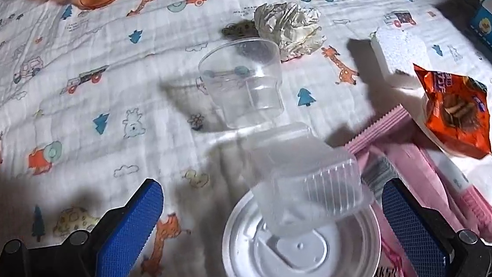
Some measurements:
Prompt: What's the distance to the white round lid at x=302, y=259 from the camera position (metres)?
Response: 0.147 metres

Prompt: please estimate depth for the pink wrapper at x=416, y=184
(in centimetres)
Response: 14.6 centimetres

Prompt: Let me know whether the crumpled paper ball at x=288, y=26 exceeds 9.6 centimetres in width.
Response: No

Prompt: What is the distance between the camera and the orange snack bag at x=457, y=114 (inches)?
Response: 6.7 inches

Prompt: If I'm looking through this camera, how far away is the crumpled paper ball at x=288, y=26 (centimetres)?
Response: 21.8 centimetres

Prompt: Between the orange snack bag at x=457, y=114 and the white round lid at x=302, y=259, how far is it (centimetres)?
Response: 15.3 centimetres

